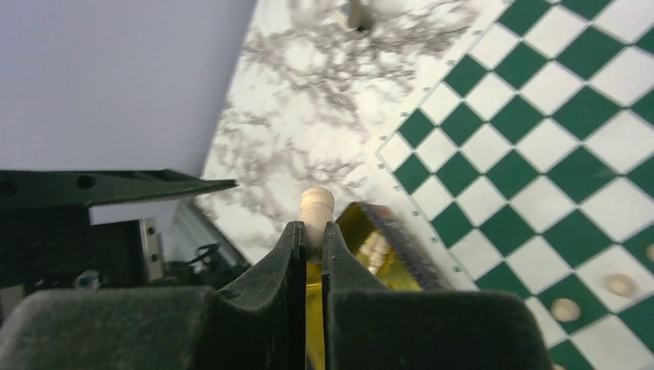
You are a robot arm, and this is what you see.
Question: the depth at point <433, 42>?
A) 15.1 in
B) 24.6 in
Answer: A

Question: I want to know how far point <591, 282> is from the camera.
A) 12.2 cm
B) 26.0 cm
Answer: B

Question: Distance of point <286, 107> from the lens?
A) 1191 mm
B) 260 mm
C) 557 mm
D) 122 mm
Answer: C

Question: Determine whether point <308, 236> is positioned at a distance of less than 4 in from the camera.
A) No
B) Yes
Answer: A

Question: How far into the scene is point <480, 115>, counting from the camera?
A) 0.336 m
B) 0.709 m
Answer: A

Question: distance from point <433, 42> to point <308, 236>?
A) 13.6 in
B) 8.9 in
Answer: A

